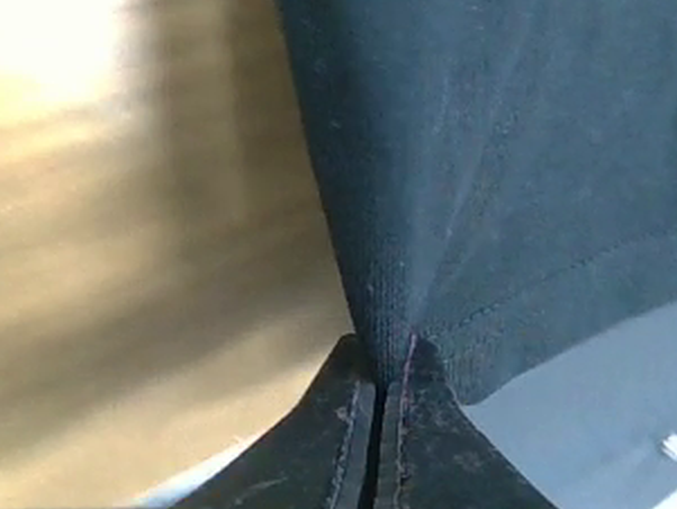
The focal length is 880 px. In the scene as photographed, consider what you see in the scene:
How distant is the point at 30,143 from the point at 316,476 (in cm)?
6.1

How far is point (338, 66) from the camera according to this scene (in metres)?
0.13

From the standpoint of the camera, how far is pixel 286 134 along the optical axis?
14.3cm

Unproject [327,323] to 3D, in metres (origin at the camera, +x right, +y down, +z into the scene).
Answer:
(-0.002, 0.013, 0.171)

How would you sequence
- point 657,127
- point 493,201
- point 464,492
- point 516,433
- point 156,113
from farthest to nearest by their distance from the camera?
point 516,433, point 657,127, point 493,201, point 156,113, point 464,492

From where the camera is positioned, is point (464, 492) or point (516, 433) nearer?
point (464, 492)

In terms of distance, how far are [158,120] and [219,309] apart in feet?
0.12

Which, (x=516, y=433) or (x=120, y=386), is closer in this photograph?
(x=120, y=386)

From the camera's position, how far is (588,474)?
273mm

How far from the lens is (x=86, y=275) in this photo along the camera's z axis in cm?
13.4

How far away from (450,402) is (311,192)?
5.4 centimetres

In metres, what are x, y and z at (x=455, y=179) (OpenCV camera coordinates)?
(0.022, -0.014, 0.163)

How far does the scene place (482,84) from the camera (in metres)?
0.16

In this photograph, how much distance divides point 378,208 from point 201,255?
0.097 feet

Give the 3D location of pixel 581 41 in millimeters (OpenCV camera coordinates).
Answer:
(48, -42, 168)

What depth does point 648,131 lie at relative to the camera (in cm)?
19.4

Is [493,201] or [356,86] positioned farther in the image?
[493,201]

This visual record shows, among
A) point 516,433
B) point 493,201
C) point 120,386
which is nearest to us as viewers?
point 120,386

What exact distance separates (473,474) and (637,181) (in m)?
0.13

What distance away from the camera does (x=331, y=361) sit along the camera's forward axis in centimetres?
13.0

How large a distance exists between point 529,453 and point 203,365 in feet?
0.40

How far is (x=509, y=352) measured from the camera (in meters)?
0.20

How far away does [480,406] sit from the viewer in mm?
214
